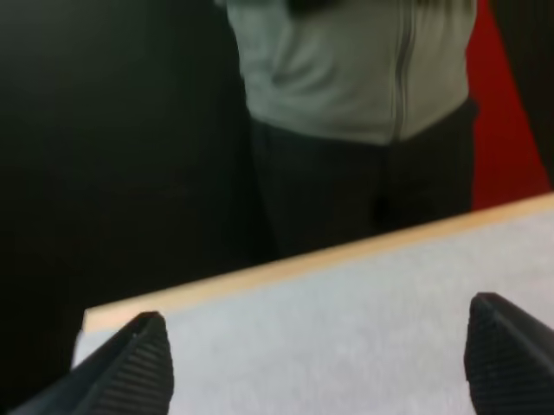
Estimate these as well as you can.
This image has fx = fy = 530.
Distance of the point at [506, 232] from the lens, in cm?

66.9 cm

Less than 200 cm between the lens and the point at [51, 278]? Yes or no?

yes

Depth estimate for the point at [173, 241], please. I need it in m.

0.998 m

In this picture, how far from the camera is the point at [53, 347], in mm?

1069 mm

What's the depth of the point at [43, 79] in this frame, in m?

0.849 m

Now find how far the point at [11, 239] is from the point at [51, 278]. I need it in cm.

10.2 cm

